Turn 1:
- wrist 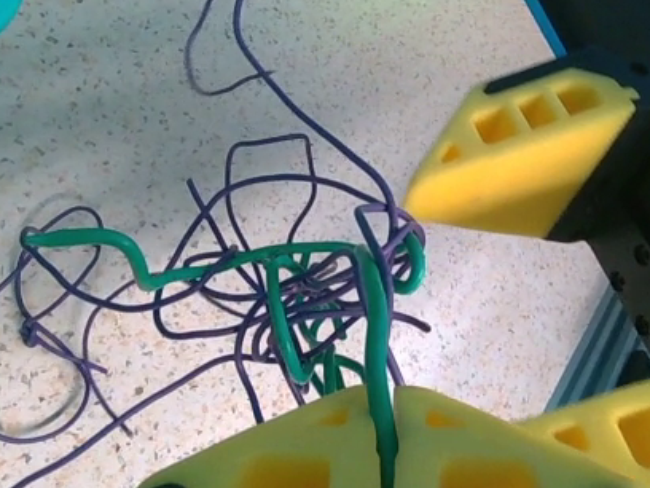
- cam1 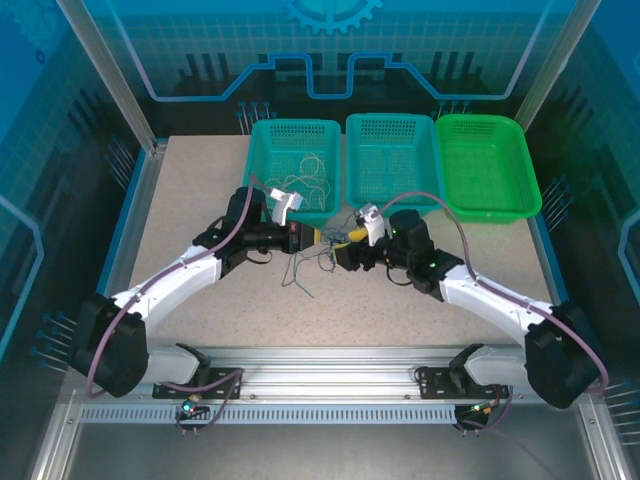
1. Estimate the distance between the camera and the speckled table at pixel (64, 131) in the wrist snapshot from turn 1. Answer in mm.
Roughly 279 mm
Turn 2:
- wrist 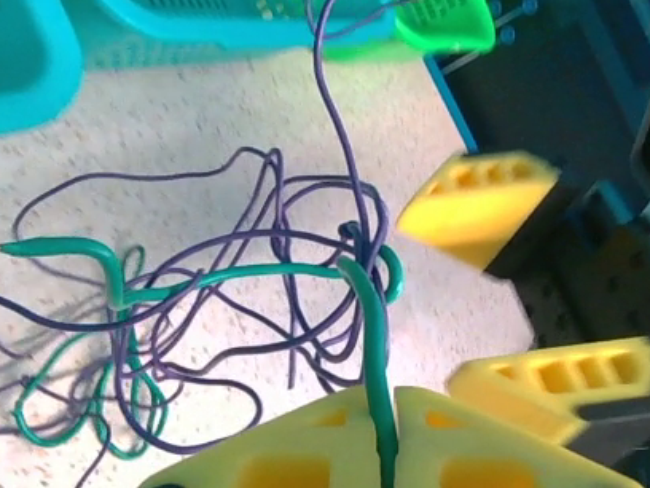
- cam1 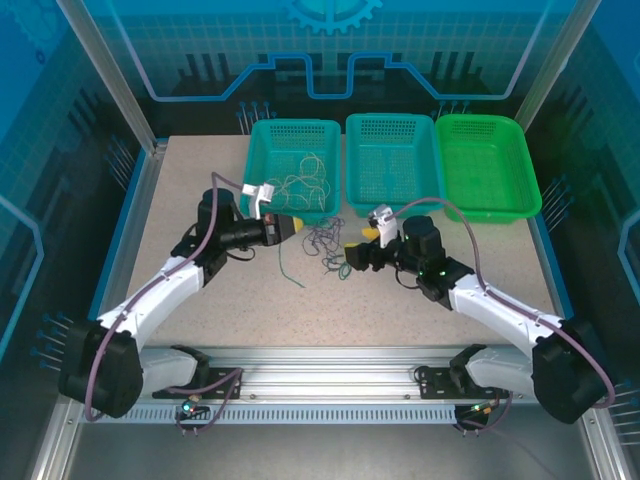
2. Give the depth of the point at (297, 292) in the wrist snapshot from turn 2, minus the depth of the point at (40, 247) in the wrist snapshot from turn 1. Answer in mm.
161 mm
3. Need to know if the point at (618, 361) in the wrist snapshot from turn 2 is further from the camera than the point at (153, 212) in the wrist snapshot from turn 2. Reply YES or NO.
NO
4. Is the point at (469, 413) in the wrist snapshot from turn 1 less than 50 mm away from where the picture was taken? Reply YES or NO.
NO
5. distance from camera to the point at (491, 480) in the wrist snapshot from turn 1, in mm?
Roughly 72 mm
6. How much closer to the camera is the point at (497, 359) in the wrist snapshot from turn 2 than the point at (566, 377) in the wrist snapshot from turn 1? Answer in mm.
277 mm
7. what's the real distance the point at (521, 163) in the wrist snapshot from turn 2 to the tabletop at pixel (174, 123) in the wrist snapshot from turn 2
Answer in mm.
Roughly 234 mm
